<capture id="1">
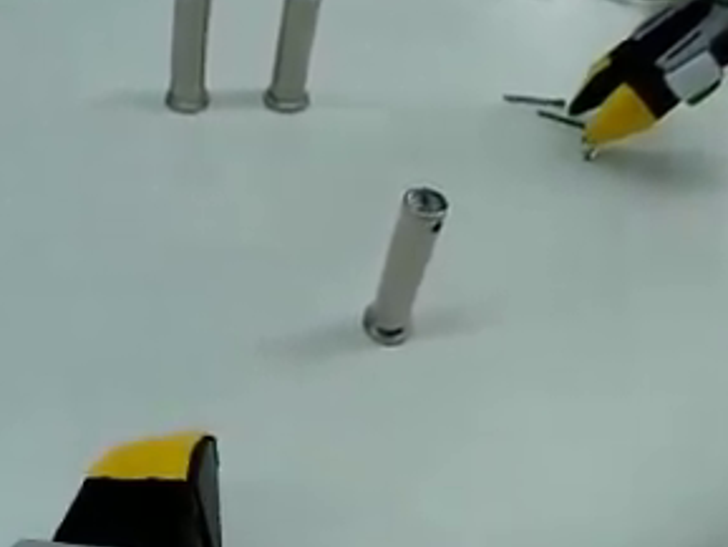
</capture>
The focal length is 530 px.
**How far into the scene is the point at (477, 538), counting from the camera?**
0.15 m.

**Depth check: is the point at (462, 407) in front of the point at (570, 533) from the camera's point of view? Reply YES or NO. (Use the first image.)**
NO.

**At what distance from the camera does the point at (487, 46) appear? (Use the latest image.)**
0.40 m.

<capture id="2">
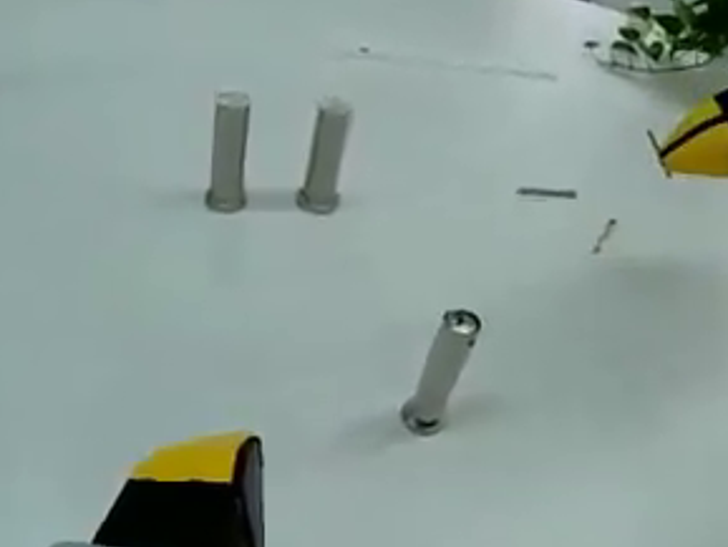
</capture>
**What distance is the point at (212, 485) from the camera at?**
0.10 m.

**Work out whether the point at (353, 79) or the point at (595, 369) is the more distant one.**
The point at (353, 79).

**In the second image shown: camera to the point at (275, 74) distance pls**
0.45 m.

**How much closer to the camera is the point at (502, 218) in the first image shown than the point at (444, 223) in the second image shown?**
0.08 m.

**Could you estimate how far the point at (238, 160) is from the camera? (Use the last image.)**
0.29 m.

